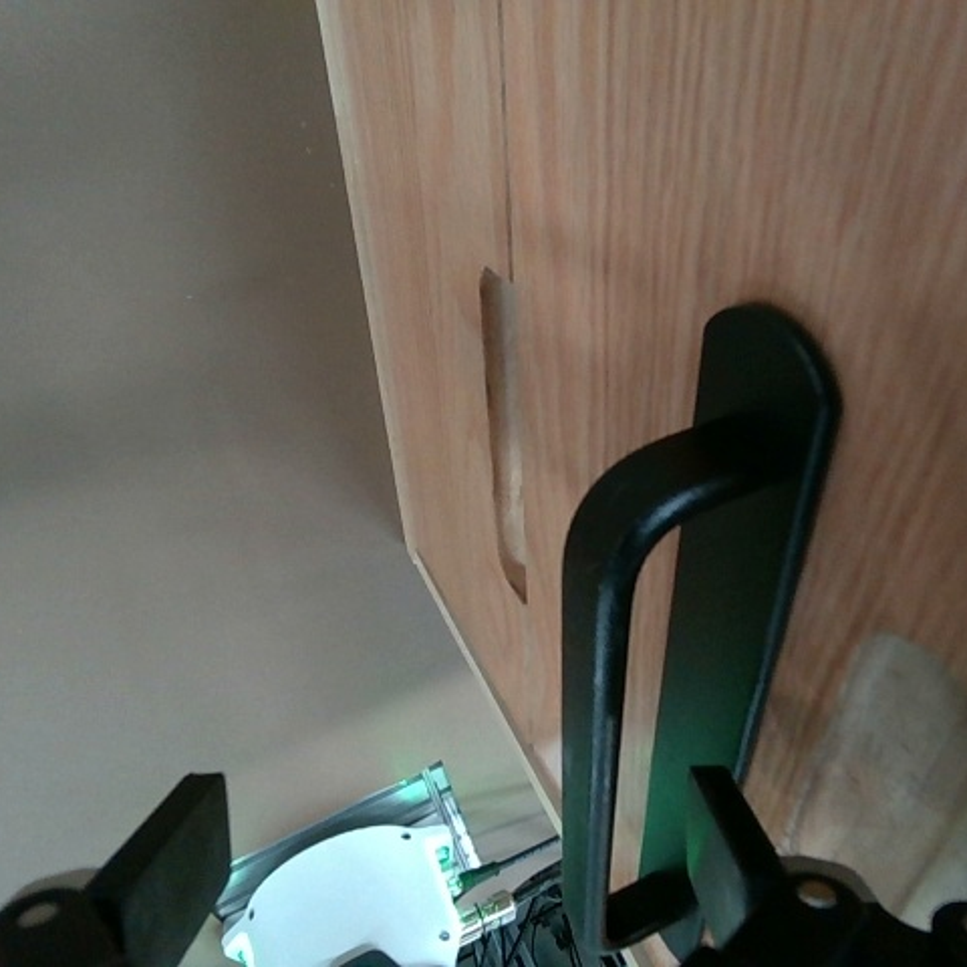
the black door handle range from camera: 4.7 inches.
